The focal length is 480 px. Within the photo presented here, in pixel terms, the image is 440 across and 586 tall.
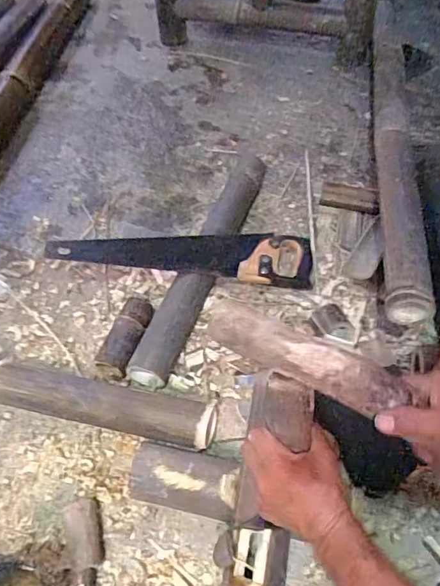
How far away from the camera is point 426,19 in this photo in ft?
4.256

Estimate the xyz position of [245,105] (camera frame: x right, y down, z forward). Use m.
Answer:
(0.067, -0.471, 1.243)

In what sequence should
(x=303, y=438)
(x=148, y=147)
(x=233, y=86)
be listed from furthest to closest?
(x=233, y=86), (x=148, y=147), (x=303, y=438)

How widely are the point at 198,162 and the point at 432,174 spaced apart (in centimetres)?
49.7

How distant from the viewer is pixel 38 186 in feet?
3.477

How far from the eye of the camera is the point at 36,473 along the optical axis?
67.7 centimetres

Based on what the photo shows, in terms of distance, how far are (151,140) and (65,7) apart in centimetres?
58.0

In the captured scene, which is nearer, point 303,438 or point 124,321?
point 303,438

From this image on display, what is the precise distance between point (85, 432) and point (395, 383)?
18.86 inches

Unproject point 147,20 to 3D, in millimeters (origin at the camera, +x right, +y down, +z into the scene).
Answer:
(-208, -795, 1470)

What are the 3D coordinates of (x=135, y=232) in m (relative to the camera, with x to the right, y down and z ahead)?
(-0.168, -0.118, 0.984)

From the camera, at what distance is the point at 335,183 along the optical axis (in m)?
1.011

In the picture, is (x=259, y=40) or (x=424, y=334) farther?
(x=259, y=40)

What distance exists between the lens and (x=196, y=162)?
3.583 ft

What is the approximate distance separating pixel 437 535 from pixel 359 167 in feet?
2.498

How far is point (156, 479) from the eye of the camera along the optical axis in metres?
0.612

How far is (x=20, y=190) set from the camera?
106.0 cm

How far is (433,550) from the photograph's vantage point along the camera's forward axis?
589 millimetres

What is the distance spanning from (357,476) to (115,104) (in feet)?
3.456

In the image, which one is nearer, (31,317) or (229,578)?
(229,578)

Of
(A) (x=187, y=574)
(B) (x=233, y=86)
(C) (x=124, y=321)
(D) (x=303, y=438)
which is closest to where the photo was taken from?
(D) (x=303, y=438)

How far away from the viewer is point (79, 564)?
57.9cm

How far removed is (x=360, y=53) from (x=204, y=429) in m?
1.171
